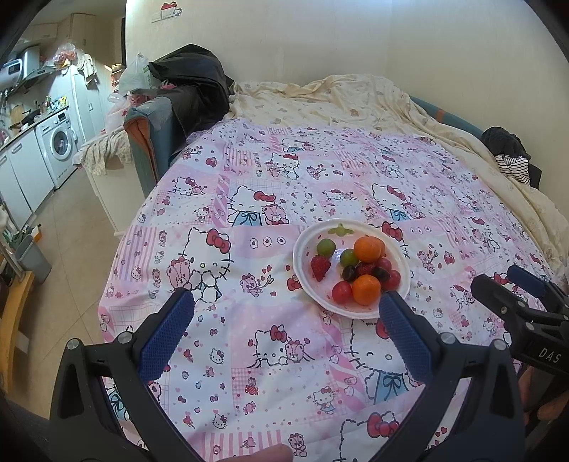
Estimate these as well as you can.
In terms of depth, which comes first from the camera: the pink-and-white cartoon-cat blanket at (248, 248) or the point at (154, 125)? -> The pink-and-white cartoon-cat blanket at (248, 248)
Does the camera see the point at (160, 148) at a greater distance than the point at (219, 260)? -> Yes
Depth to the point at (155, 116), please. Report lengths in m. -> 0.393 metres
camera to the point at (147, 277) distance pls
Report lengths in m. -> 0.275 metres
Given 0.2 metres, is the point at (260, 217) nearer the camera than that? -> No
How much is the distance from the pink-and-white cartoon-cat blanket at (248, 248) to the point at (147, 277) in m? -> 0.168 metres
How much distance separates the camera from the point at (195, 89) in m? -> 0.813 metres
